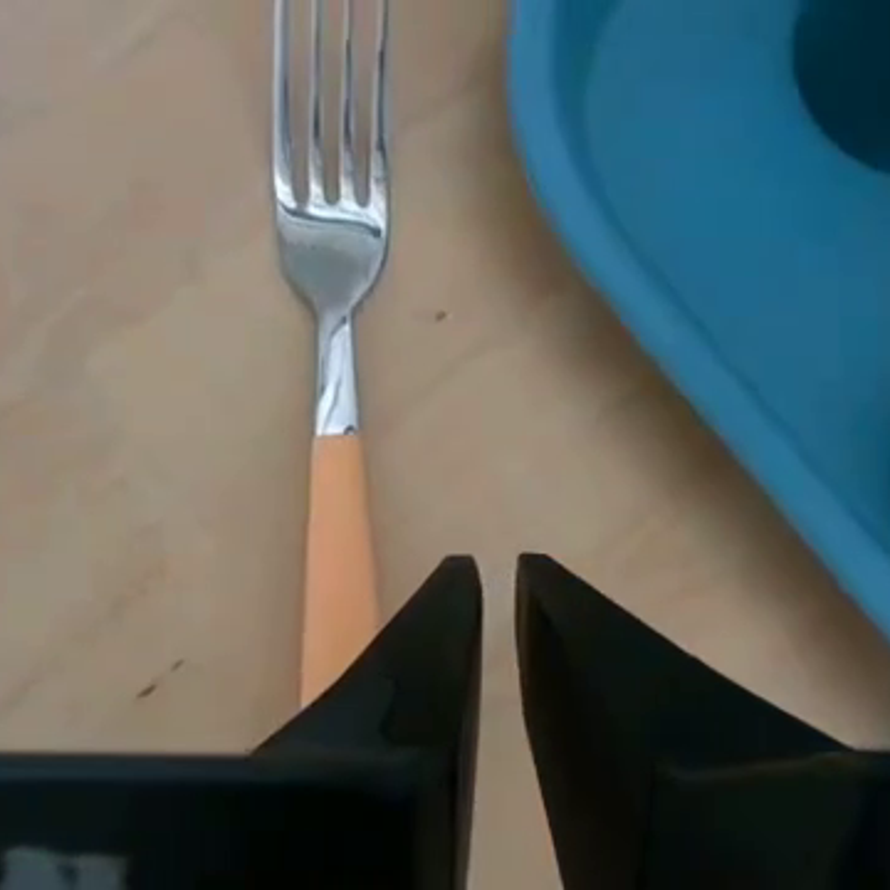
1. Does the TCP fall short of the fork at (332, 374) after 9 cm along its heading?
no
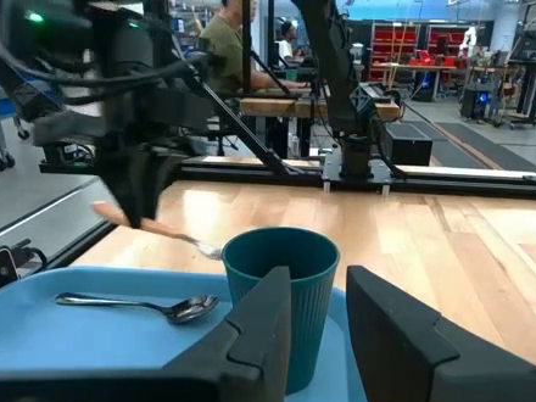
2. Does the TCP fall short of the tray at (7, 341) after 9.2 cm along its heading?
yes
